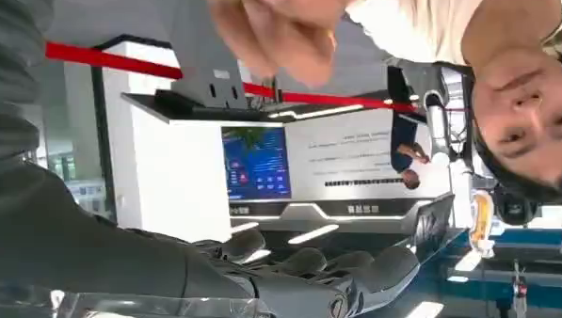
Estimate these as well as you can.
Report the depth value at pixel (115, 172). Use cm. 365
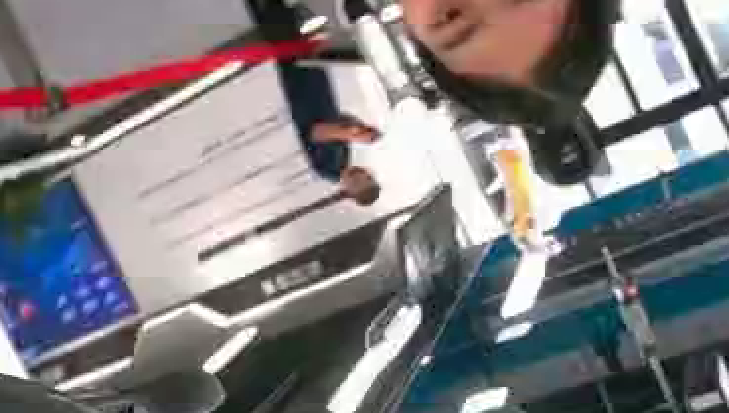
Report the depth value at pixel (107, 182). Use cm. 798
